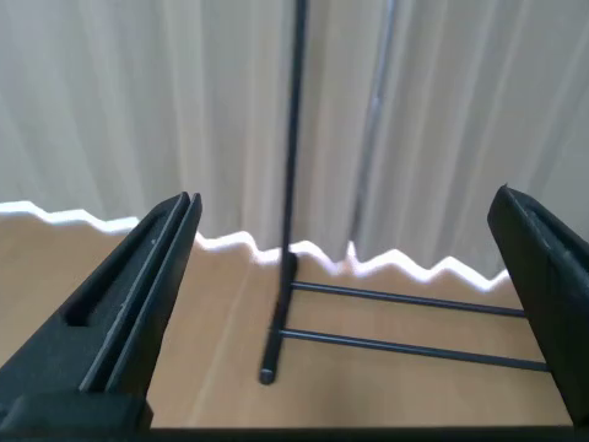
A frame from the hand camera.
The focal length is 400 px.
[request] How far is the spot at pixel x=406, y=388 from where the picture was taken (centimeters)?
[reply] approx. 84.9 centimeters
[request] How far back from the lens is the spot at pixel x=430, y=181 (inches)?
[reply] approx. 38.7 inches
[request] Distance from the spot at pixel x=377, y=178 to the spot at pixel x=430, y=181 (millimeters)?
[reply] approx. 132 millimeters
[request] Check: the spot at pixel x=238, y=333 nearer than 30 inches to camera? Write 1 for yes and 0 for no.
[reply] 0
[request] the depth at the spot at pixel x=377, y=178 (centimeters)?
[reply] approx. 98.8 centimeters
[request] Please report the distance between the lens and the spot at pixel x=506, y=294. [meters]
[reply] approx. 1.082 meters
